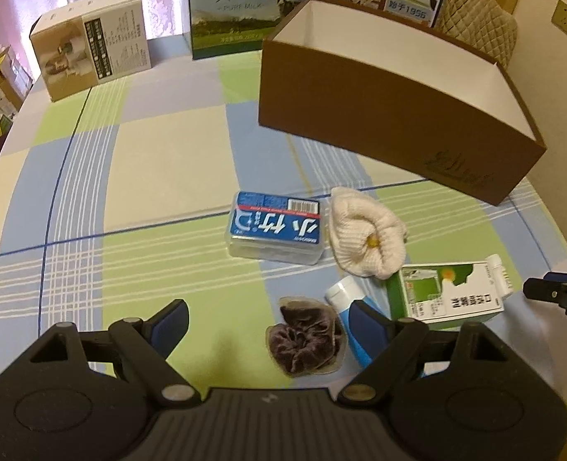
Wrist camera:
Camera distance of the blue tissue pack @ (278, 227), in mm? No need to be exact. 260
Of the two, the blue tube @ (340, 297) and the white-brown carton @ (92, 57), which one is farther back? white-brown carton
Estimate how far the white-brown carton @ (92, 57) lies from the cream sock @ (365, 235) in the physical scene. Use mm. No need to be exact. 461
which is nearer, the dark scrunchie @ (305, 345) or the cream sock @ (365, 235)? dark scrunchie
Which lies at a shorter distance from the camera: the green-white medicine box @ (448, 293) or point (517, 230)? green-white medicine box @ (448, 293)
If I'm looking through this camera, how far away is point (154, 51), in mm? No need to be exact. 462
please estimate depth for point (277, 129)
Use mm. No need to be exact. 365
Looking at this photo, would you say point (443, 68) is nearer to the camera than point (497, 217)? No
